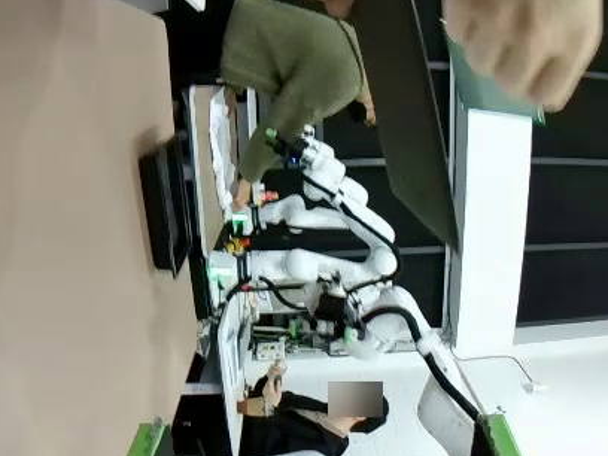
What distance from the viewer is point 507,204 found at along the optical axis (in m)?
4.769

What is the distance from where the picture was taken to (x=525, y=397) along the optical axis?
439.1cm

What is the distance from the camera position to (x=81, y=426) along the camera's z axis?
42.6cm

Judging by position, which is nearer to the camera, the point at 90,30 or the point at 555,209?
the point at 90,30

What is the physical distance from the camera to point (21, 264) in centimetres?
35.3

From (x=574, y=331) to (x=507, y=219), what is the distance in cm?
164.8

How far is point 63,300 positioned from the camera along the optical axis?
1.395ft

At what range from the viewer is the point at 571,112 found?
15.432 feet

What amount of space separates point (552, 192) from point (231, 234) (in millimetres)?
3770

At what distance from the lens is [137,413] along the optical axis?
1.959ft

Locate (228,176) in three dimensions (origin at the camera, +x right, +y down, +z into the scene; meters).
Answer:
(-0.343, -0.237, 2.444)

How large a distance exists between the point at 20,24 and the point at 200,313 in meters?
1.610

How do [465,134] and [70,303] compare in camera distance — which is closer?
[70,303]

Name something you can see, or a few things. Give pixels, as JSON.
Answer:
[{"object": "PCB", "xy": [491, 81]}]

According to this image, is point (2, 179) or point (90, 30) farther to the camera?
point (90, 30)

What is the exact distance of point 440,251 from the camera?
5188 mm

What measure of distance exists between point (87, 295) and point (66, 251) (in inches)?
2.45

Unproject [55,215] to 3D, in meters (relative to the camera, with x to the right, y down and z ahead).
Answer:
(-0.208, -0.014, 0.421)
